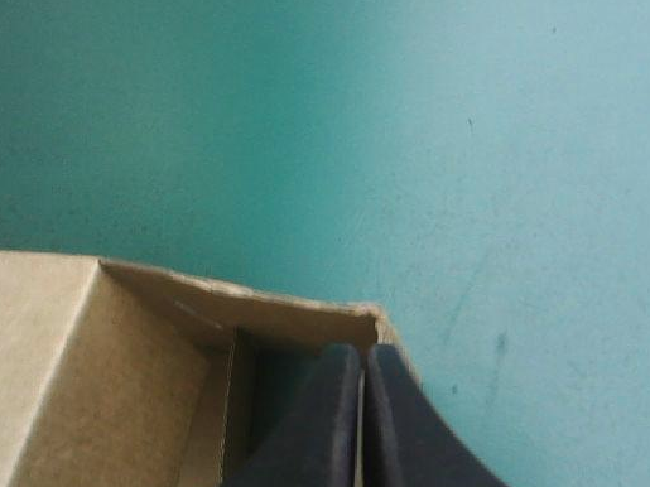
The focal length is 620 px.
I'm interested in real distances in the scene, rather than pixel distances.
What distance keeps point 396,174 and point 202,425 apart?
19.7cm

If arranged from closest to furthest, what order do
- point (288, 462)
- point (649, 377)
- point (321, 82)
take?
point (288, 462) → point (649, 377) → point (321, 82)

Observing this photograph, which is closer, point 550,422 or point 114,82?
point 550,422

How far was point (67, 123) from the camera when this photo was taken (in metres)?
0.484

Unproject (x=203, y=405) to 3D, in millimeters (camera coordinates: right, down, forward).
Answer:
(-70, 95, 372)

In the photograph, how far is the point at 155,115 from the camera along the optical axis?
1.539ft

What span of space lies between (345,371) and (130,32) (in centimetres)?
46.5

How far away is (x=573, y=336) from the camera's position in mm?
357

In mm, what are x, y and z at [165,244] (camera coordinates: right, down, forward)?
(-109, 0, 433)

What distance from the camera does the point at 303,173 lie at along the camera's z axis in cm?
42.8

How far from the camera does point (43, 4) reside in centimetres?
52.8

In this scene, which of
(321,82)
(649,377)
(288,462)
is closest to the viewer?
(288,462)

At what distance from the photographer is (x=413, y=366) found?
371 mm

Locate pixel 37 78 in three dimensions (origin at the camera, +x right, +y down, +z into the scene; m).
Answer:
(-0.227, -0.130, 0.504)

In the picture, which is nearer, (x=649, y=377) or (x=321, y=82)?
(x=649, y=377)

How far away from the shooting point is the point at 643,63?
0.401 meters

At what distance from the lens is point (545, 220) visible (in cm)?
38.2

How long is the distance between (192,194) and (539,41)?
0.263 m

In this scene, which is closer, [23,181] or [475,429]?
[475,429]

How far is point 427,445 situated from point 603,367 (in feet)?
0.998

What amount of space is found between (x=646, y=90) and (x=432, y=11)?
157mm

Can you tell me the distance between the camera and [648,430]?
33.4 cm

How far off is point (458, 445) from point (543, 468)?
29.0cm
